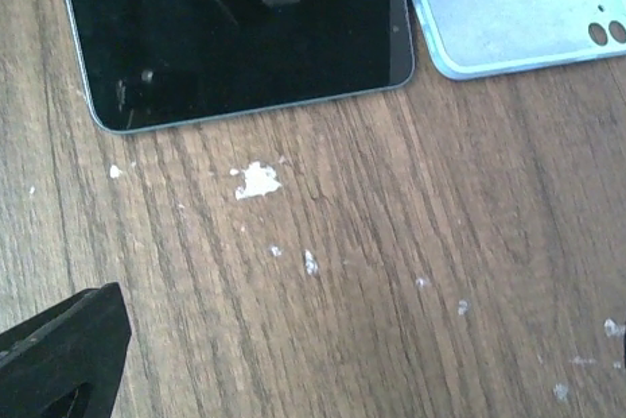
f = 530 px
Vertically, in the gripper's view, how far is the light blue case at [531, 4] from the jaws' center line?
up by 1.1 cm
Relative to the gripper, is the light blue case on the left?
A) Yes
B) No
B
In the approach direction, what's the distance between the fingertips and the light blue case?
A) 24.1 cm
B) 42.1 cm
C) 73.5 cm
A
